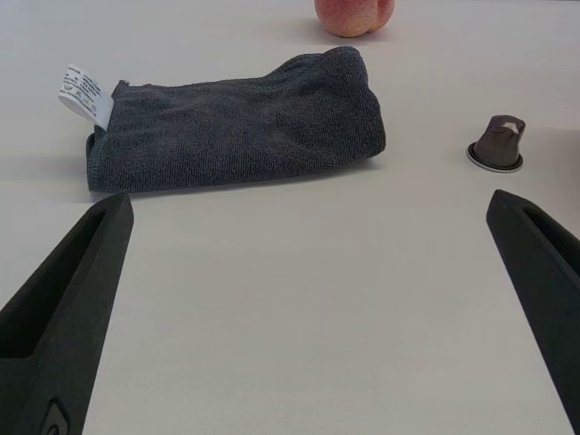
Q1. Estimate depth: the surface at (237, 419). Measure in mm.
A1. 181 mm

Q2. How big is the depth gap between the surface at (83, 148) and the surface at (354, 341) in mm?
A2. 111 mm

Q3. I need to know which of the surface at (445, 156) and the surface at (410, 394) is farther from the camera.
A3. the surface at (445, 156)

Q4. From where this photo was taken, how far away is the surface at (454, 63) in mm?
A4. 441 mm

Q5. What's the range from the camera to the surface at (250, 349) in mm?
A5. 205 mm

Q6. How far from the surface at (250, 349) is the surface at (83, 148) in mm?
A6. 198 mm

Q7. The surface at (237, 419) is how far from the surface at (410, 394) in mm?
A7. 70 mm

